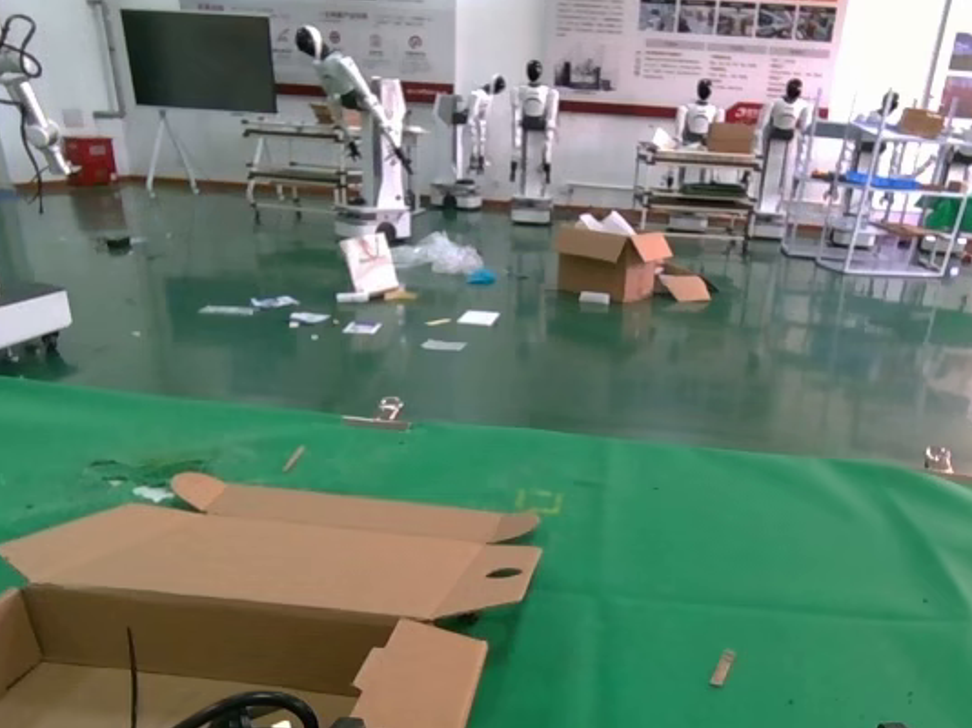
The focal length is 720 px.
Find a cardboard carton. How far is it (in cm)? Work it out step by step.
Position in the image: (612, 264)
Edges: (559, 260), (653, 268)
Size in the image = sqrt((653 - 559)^2 + (268 - 260)^2) = 94 px
Real size: about 56.6 cm
Depth = focal length * real size / size in the image = 720 * 56.6 / 94 = 433.5 cm
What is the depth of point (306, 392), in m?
2.811
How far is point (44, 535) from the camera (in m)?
0.458
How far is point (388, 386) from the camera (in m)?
2.948
